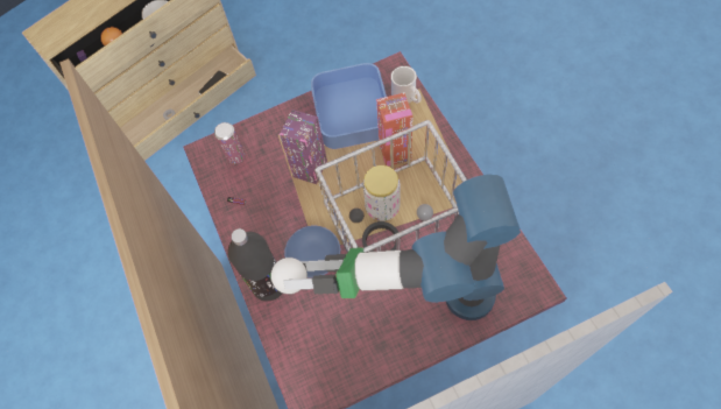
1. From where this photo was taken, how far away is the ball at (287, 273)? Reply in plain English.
About 110 centimetres from the camera.
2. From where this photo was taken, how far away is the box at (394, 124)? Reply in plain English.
About 147 centimetres from the camera.
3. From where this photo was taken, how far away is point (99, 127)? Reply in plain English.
About 131 centimetres from the camera.
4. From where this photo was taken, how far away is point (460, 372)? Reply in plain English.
About 221 centimetres from the camera.
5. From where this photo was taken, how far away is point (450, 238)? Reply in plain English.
About 103 centimetres from the camera.
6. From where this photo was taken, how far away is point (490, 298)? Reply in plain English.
About 143 centimetres from the camera.
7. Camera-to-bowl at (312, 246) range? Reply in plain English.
Roughly 155 centimetres.
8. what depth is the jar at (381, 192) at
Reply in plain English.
Around 145 centimetres.
